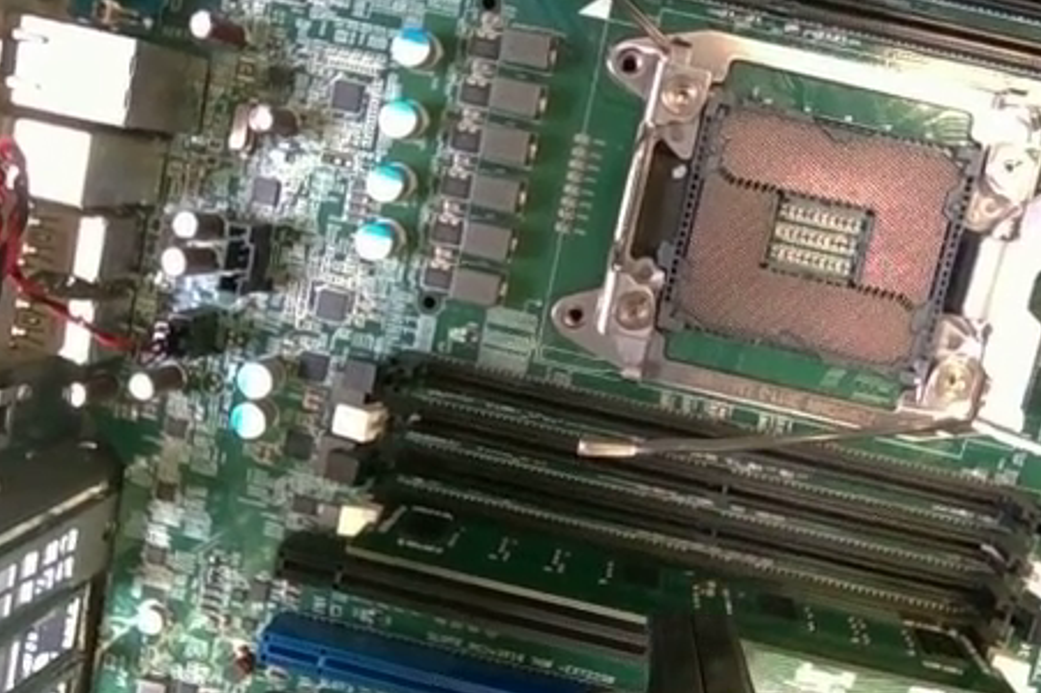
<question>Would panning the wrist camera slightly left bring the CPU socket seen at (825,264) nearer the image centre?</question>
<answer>no</answer>
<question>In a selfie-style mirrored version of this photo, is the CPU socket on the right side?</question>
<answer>no</answer>
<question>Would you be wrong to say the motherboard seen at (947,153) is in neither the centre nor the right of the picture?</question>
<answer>yes</answer>
